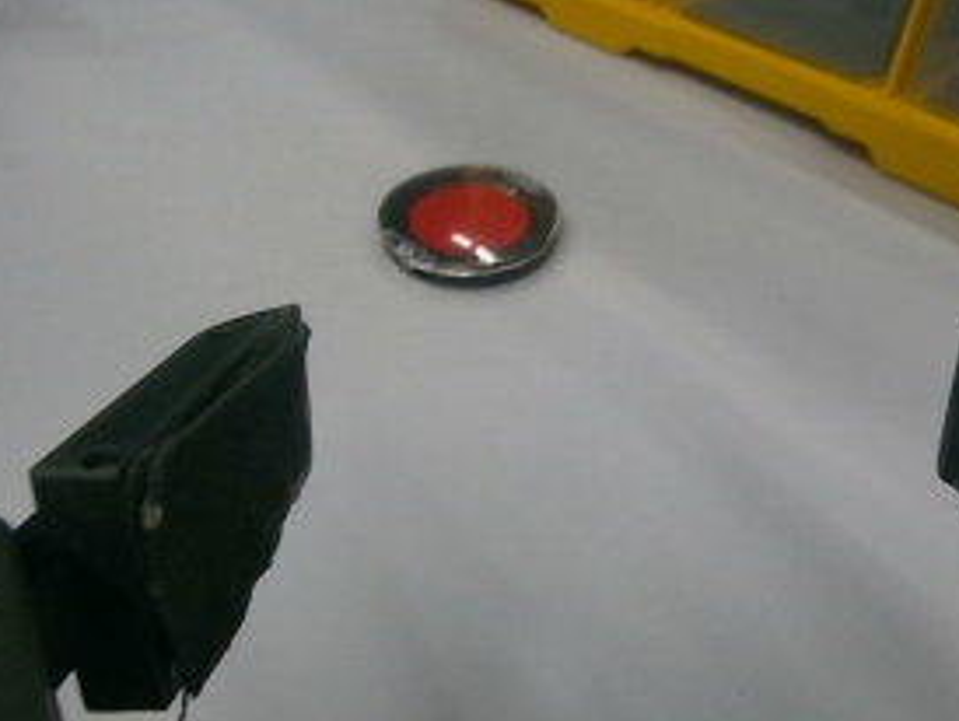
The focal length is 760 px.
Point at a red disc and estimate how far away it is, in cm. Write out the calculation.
Location: (470, 215)
Edges: (411, 218), (530, 218)
Size in the image = 530 - 411 = 119 px
Physical size ≈ 4.0 cm
Distance = focal length * physical size / size in the image = 760 * 4.0 / 119 = 25.5 cm
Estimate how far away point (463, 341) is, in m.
0.223
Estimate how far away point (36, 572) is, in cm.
6.4
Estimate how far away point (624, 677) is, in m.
0.153
